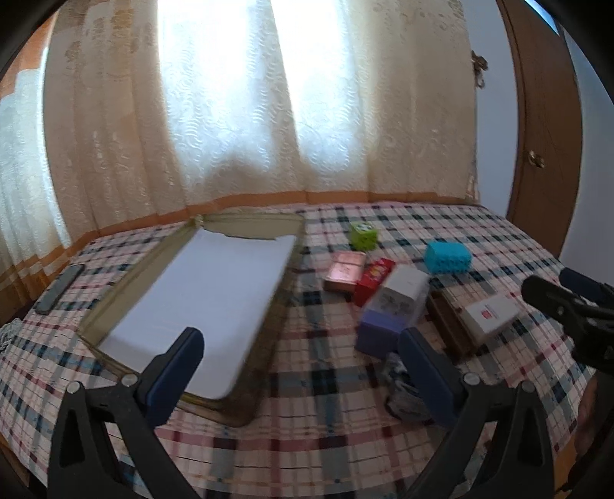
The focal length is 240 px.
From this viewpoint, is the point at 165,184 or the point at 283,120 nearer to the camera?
the point at 283,120

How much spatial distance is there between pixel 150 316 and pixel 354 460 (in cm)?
25.6

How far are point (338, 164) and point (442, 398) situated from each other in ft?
1.59

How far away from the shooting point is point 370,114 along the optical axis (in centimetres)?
41.5

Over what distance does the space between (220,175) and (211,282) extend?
309mm

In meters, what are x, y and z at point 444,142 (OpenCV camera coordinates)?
(0.350, -0.290, 0.435)

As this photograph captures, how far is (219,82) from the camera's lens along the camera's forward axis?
0.36 metres

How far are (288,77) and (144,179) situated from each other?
39.0 centimetres

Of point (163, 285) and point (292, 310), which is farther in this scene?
point (163, 285)

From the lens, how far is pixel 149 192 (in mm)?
462

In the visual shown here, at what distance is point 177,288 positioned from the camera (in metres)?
0.28

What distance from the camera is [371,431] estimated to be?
134 mm

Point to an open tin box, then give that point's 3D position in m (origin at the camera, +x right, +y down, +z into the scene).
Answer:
(245, 227), at (-0.090, -0.059, 0.377)

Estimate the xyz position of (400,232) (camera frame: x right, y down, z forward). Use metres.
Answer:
(0.182, -0.054, 0.398)

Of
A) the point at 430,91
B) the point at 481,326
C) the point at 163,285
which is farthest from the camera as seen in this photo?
the point at 430,91

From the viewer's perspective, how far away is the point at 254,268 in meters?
0.31

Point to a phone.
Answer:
(59, 288)

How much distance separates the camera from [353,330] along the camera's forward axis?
22.2cm

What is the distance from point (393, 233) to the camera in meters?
0.40
